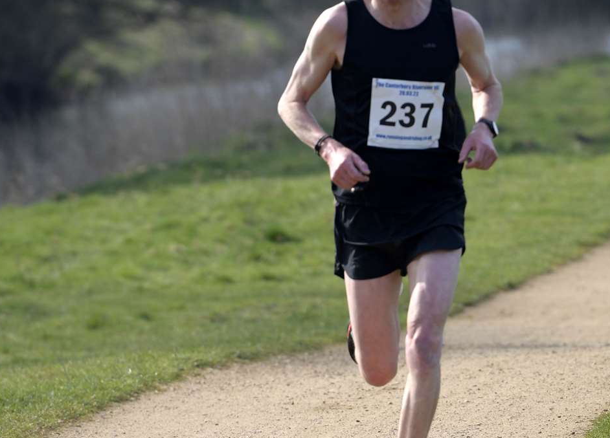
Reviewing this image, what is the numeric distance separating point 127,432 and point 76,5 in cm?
5167

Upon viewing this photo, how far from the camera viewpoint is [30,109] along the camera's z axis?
2393 inches

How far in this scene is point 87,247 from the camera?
96.5ft

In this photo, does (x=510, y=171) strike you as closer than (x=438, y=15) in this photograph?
No

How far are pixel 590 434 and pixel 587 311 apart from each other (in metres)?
7.95

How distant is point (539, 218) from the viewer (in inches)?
1170

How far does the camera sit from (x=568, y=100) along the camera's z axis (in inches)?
1954

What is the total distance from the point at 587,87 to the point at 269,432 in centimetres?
3963

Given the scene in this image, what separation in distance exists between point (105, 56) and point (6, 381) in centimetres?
5973

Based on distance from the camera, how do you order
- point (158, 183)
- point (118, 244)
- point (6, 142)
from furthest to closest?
point (6, 142), point (158, 183), point (118, 244)

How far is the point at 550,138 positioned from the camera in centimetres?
4131

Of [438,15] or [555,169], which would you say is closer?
[438,15]

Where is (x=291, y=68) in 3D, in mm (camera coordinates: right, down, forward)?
(-283, -3057, 53947)

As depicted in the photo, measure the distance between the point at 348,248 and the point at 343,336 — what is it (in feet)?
30.2

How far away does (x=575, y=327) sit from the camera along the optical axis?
1931cm

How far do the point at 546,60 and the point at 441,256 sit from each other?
5489 cm

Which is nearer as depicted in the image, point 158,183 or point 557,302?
point 557,302

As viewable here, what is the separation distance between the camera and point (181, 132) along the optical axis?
4366cm

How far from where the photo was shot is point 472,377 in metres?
16.0

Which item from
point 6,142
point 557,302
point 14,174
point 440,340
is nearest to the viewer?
point 440,340

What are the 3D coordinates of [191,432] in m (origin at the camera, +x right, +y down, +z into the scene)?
(-0.61, 1.16, 14.34)

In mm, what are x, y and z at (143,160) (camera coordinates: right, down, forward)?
(-2599, -937, 42629)

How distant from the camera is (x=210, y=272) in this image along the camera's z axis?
2678cm
